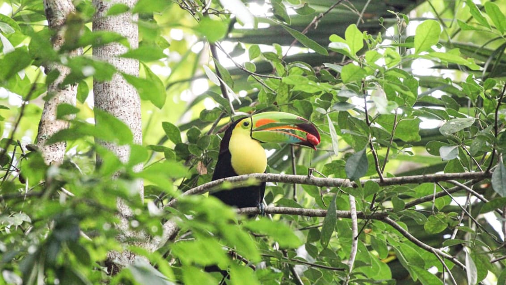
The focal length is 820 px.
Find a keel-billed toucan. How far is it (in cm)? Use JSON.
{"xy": [254, 154], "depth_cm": 184.0}
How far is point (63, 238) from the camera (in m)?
1.021
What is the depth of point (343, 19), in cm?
194.2
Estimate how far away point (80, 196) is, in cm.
104.3
